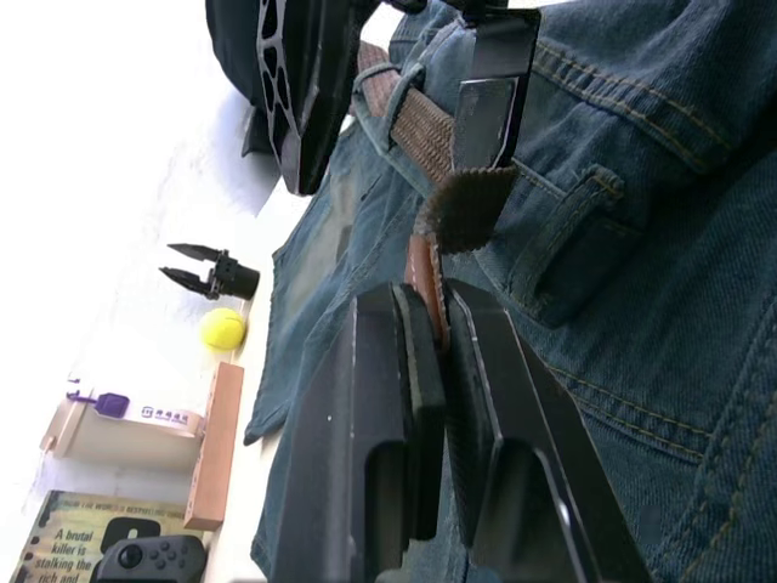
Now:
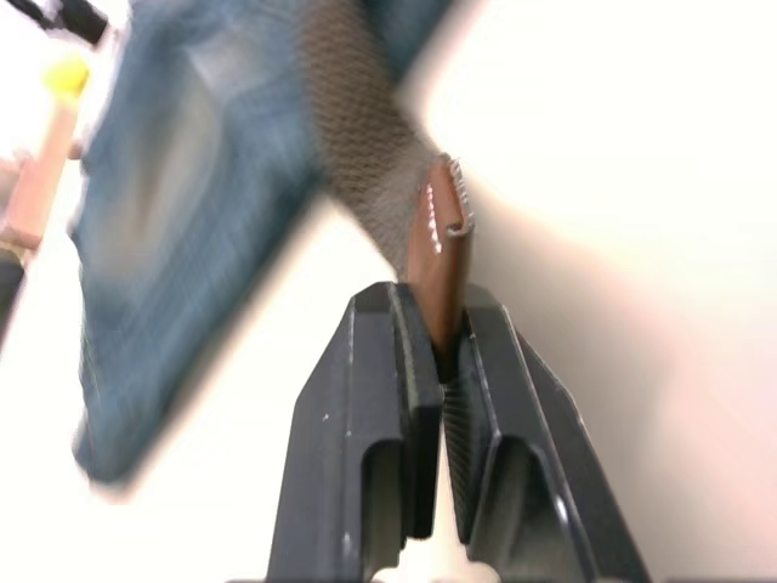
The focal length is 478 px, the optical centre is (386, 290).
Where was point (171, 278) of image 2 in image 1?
out of view
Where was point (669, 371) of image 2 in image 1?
out of view
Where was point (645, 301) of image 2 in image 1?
out of view
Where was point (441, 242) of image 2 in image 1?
moved
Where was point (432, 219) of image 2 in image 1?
moved
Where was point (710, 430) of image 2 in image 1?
out of view
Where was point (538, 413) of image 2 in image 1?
on the gripper
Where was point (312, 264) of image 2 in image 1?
out of view
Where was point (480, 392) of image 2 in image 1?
on the gripper
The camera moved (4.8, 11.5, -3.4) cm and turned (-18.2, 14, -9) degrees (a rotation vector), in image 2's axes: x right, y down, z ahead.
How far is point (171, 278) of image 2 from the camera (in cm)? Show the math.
Same point in image 1: out of view, so can't triangulate
Depth ≈ 24.7 cm
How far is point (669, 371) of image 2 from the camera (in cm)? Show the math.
Same point in image 1: out of view, so can't triangulate
Depth ≈ 8.9 cm
